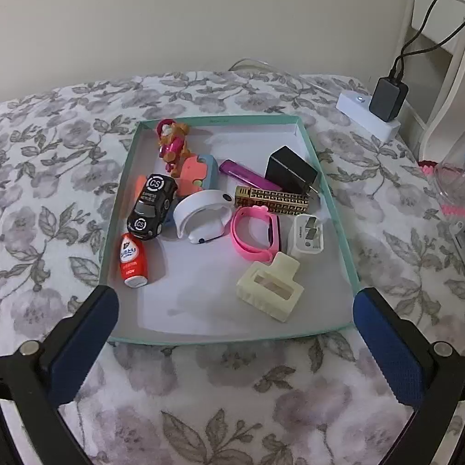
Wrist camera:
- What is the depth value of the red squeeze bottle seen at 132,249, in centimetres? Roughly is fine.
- Depth: 26 cm.
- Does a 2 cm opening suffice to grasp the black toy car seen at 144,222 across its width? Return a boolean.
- false
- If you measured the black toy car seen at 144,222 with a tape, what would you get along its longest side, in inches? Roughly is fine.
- around 3 in
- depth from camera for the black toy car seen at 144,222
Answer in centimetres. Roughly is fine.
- Around 26 cm.
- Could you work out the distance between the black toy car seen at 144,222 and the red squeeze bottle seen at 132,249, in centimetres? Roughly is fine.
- Close to 3 cm.
